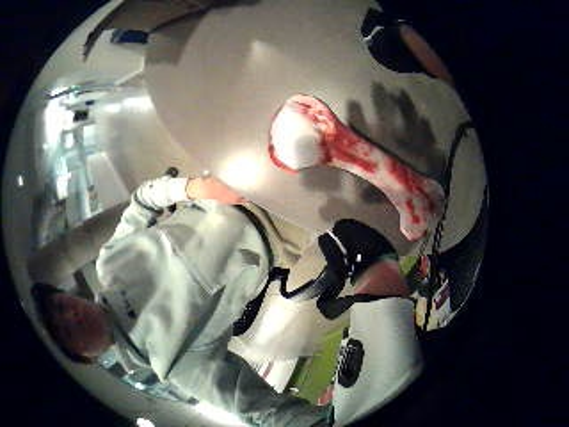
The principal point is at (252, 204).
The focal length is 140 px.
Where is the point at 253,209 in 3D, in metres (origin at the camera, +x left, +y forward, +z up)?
(-0.003, 0.436, -0.015)

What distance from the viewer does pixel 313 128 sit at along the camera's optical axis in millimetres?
84

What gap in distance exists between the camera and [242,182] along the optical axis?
0.541ft

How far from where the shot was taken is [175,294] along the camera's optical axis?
242mm

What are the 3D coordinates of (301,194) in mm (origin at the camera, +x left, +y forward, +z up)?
(-51, 140, 10)

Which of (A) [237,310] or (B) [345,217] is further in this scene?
(A) [237,310]

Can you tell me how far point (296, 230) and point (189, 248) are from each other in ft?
0.991

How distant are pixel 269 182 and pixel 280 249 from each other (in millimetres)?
321

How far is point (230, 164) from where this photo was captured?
0.163 meters

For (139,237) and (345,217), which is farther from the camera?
(139,237)

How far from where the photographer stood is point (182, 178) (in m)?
0.344

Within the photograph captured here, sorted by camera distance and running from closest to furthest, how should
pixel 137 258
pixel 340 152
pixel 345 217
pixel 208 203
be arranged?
pixel 340 152, pixel 345 217, pixel 137 258, pixel 208 203

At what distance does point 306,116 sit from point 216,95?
4.66 inches

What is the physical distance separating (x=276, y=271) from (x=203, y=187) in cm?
40.6

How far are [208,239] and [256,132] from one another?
304mm

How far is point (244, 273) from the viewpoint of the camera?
351 millimetres

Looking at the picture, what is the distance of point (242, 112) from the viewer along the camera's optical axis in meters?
0.131

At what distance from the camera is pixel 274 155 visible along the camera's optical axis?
0.368 feet

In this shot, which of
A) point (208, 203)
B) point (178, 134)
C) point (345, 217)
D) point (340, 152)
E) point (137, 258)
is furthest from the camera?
point (208, 203)

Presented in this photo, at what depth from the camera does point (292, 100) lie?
0.286 feet

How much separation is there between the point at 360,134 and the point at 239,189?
142mm

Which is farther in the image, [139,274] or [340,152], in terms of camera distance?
[139,274]

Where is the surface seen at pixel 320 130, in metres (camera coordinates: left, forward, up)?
(-0.048, 0.083, 0.051)
